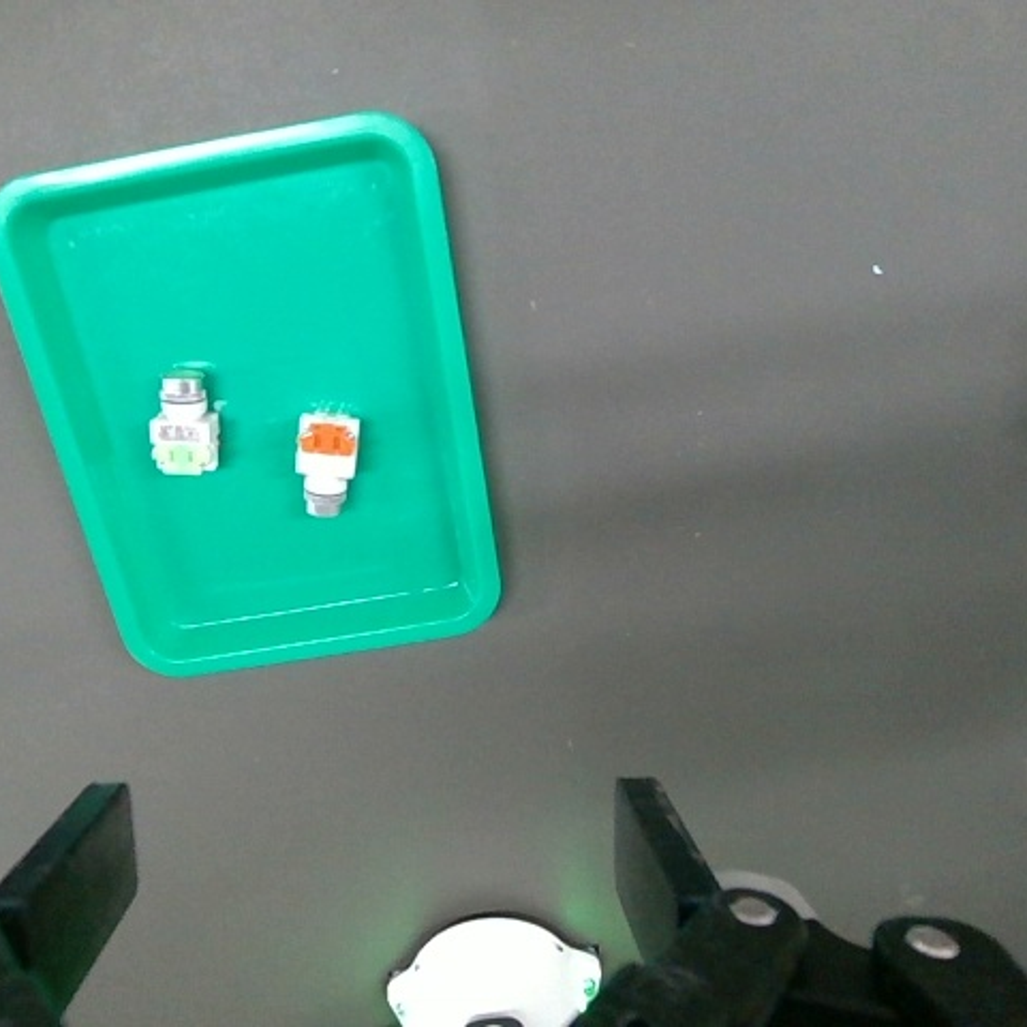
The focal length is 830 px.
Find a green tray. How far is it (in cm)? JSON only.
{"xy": [279, 262], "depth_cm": 50.7}
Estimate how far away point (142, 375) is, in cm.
53.2
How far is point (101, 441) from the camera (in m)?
0.540
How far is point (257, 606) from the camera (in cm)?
59.4
